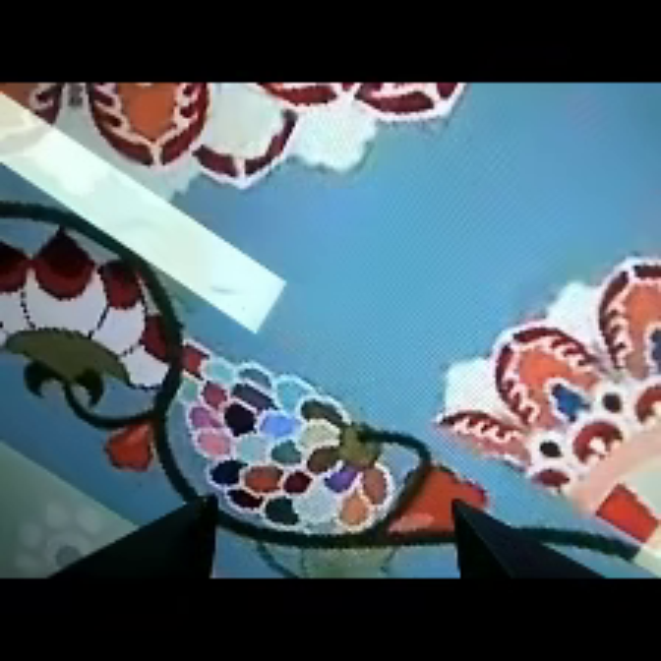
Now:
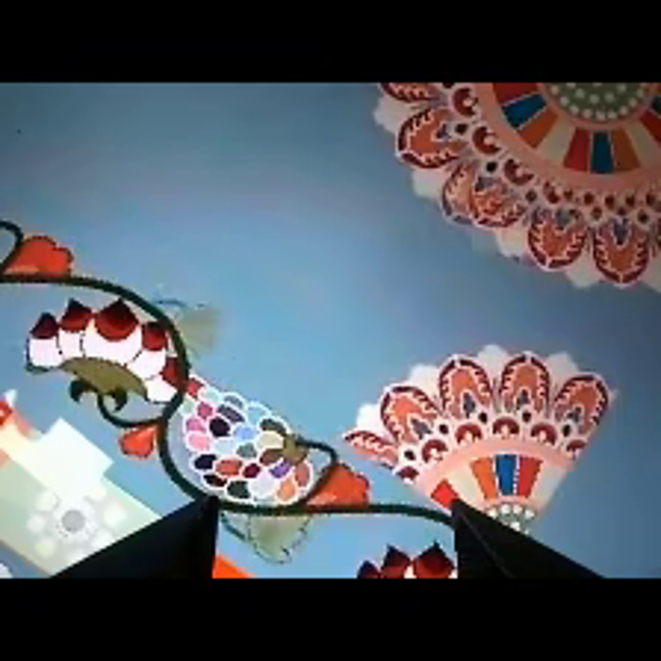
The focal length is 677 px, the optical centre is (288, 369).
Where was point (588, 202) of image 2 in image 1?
out of view
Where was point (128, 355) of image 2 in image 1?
[90, 319]
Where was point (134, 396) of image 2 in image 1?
[111, 382]
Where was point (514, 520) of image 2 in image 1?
out of view
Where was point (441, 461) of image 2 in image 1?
[610, 457]
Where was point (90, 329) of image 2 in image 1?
[30, 284]
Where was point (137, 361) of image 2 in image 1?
[104, 326]
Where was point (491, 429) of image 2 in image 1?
out of view
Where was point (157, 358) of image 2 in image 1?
[133, 319]
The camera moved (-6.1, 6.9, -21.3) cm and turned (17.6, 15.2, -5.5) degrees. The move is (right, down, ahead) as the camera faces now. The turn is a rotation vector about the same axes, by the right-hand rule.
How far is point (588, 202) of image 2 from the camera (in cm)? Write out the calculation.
Match in image 1: out of view, so can't triangulate
Estimated depth ≈ 54.6 cm
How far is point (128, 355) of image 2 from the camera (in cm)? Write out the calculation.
Match in image 1: (90, 319)
Lens distortion: small
Corrected for the turn = (90, 319) rotated by (-17.6, -15.2, 5.5) degrees = (-139, 506)
Parallax in x = -139 - 128 = -267 px
Pixels from centre = -139 - 288 = -427 px
Depth = (focal length × move right - pixels from centre × move ahead) / parallax = (677 × (-6.1) - (-427) × (-21.3)) / (-267) = (-4129.7 - 9095.1) / (-267) = -13224.8 / (-267) = 49.5 cm
